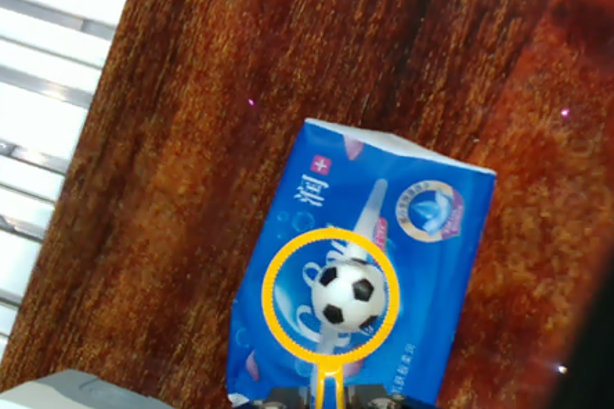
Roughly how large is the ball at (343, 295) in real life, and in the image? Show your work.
Real span ≈ 3.4 cm
Endpoints: (311, 295), (385, 295)
Span in pixels = 385 - 311 = 74 px
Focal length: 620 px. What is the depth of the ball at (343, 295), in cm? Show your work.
Depth = focal length * real span / span in pixels = 620 * 3.4 / 74 = 28.5 cm
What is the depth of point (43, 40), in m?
0.354
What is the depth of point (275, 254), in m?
0.295
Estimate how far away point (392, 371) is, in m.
0.299
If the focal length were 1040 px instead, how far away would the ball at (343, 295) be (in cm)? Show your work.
Depth = focal length * real span / span in pixels = 1040 * 3.4 / 74 = 47.8 cm
